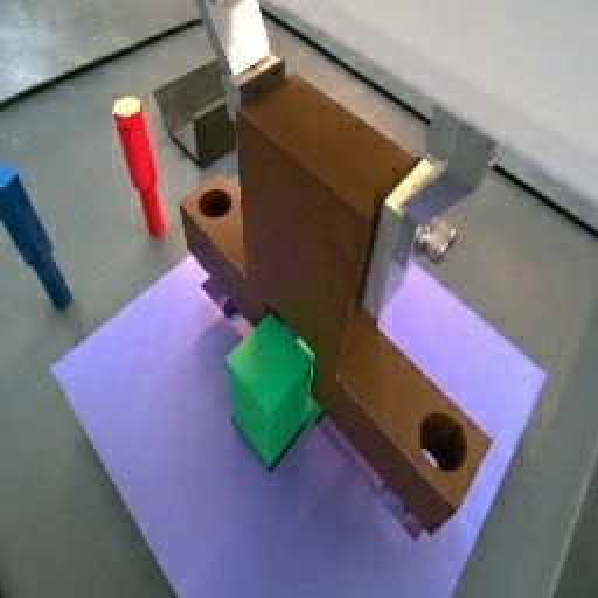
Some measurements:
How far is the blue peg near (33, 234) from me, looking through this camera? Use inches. Relative to the camera, the blue peg near (33, 234) sits at a depth of 10.3 in.
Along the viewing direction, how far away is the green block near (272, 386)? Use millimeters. The green block near (272, 386) is at a depth of 169 mm.
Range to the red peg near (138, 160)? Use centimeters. The range from the camera to the red peg near (138, 160) is 30.1 cm.
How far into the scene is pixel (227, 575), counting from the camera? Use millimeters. The estimated depth of pixel (227, 575) from the camera is 179 mm.
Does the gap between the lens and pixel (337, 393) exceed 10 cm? Yes
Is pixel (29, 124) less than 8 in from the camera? No
